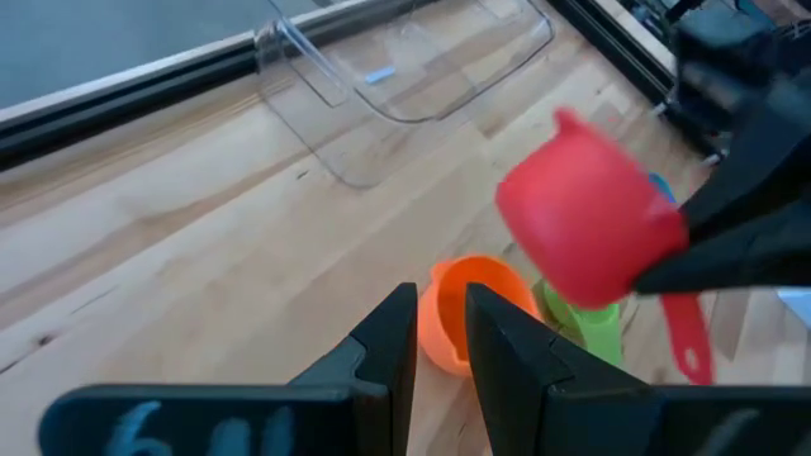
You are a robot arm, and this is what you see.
which direction should the robot hand go, and how much, to face the handle at x=688, y=360 straight on
12.8 cm right and 7.2 cm down to line up with the handle at x=688, y=360.

How far ahead of the fingertips is the handle at x=688, y=360, measured along the gripper's pointing direction?
7.0 cm forward.

How far is the orange cup in front of your fingers, counting only the gripper's forward direction?
Approx. 18.5 cm.

The orange cup sits on which side of the fingers, left or right?
I'm going with right.

